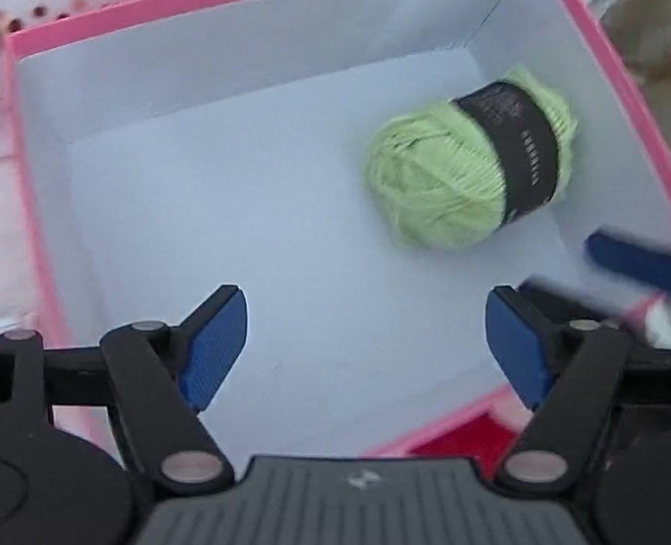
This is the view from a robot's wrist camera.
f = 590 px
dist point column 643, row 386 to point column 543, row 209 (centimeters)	29
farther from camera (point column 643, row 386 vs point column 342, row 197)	point column 342, row 197
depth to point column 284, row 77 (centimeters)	33
